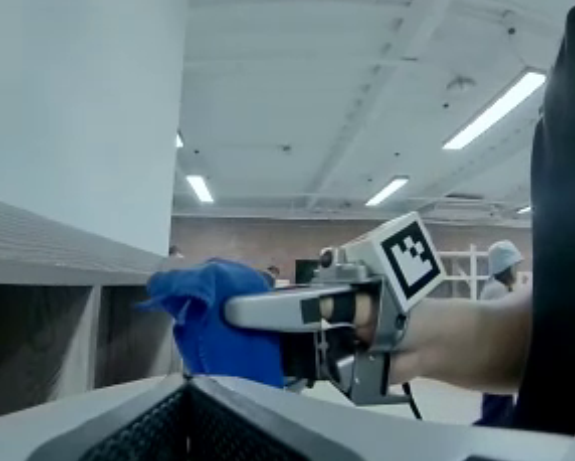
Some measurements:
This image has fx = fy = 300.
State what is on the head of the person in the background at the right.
a white hat
Find which of the cloth at pixel x=214, y=311 and pixel x=200, y=109 lies farther from the camera.
pixel x=200, y=109
Could you work out the distance between the cloth at pixel x=214, y=311 and pixel x=63, y=143 (m)?
0.29
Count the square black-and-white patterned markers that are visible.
one
Please report the distance between the lens and pixel x=447, y=192. [m]
4.70
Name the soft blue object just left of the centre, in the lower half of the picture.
a blue cloth
